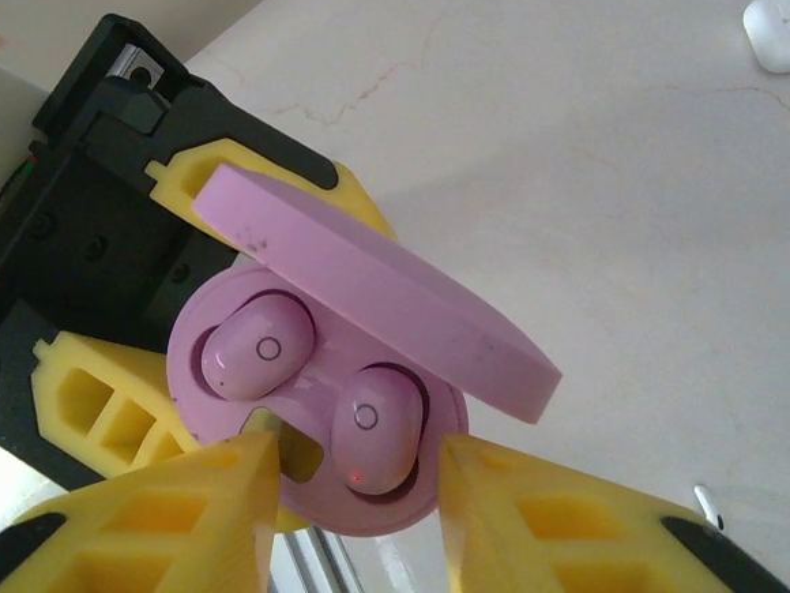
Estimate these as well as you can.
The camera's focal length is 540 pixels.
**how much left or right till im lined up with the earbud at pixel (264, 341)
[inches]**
Left by 0.6 in

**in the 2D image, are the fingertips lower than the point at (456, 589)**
No

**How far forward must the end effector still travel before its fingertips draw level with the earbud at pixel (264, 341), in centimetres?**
0.6 cm

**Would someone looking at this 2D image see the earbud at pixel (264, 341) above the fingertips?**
Yes

